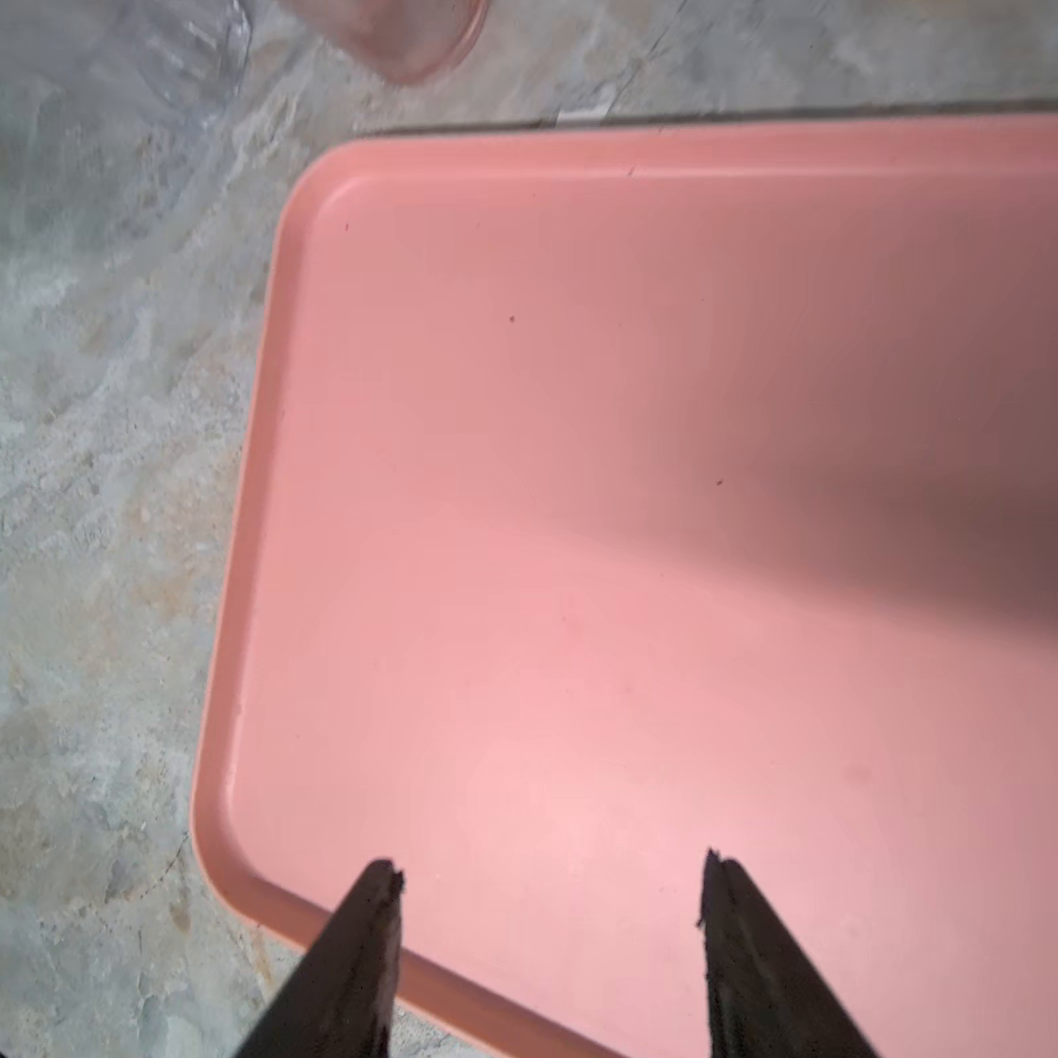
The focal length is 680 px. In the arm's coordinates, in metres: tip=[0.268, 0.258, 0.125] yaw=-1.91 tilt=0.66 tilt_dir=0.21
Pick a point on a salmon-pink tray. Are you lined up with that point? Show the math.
Salmon-pink tray: pixel (856, 502)
Going straight down, the gripper lands at: (682, 723)
Offset right in the image ≈ 0.049 m
Offset up in the image ≈ 0.060 m
Image right, in the arm's axes = (cos(yaw), sin(yaw)) = (cos(-1.91), sin(-1.91)) = (-0.333, -0.943)
Image up, in the arm's axes = (-sin(yaw), cos(yaw)) = (0.943, -0.333)
Move = offset right * image right + offset up * image up = 0.049 * (-0.333, -0.943) + 0.060 * (0.943, -0.333) = (0.040, -0.066) m
Target = tip + move = (0.268, 0.258) + (0.040, -0.066) = (0.308, 0.192) m
Length of the move = sqrt(0.040^2 + (-0.066)^2) = 0.077 m
Lined up (within 0.02 m)? 0.077 >= 0.02, so no
